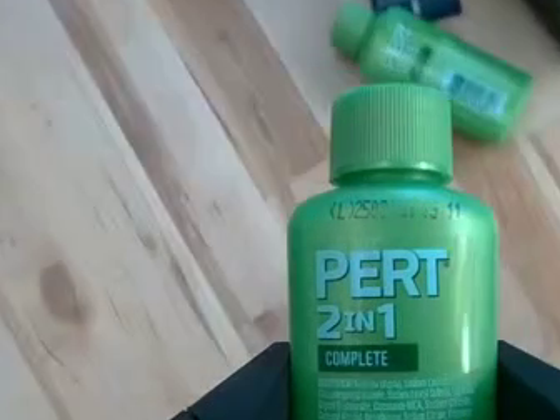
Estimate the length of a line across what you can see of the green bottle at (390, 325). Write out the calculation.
Physical span ≈ 3.4 cm
Endpoints: (291, 326), (496, 325)
Apparent span = sqrt((496 - 291)^2 + (326 - 325)^2) = 205 px
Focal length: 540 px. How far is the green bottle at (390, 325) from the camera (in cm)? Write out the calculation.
Distance from the camera = focal length * physical span / apparent span = 540 * 3.4 / 205 = 9.0 cm
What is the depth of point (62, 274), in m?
0.261
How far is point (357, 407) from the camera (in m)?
0.082
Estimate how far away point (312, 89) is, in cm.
27.2
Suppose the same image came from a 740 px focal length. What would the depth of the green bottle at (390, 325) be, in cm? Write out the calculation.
Distance from the camera = focal length * physical span / apparent span = 740 * 3.4 / 205 = 12.3 cm
